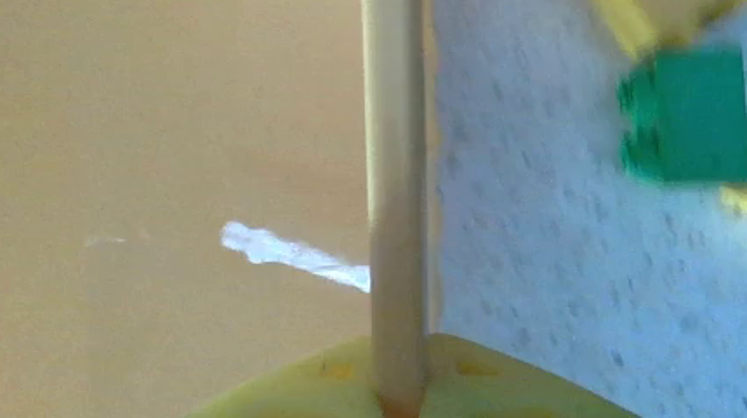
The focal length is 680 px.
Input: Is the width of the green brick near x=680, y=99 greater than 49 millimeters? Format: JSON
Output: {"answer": false}
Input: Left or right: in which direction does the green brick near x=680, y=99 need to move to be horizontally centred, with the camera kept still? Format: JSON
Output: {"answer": "left"}
